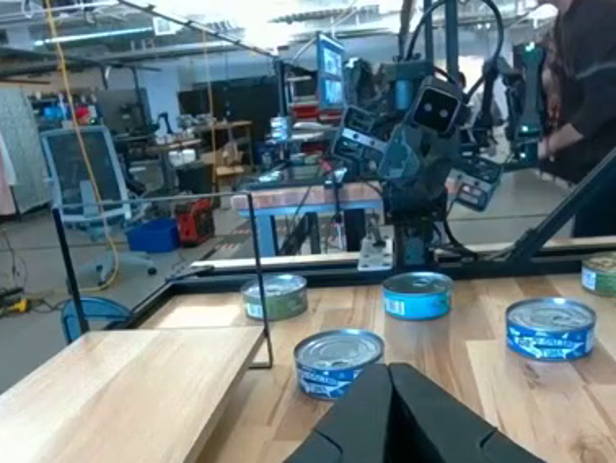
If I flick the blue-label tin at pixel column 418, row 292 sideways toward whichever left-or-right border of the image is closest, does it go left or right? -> right
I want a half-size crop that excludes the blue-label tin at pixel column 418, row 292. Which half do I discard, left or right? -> right
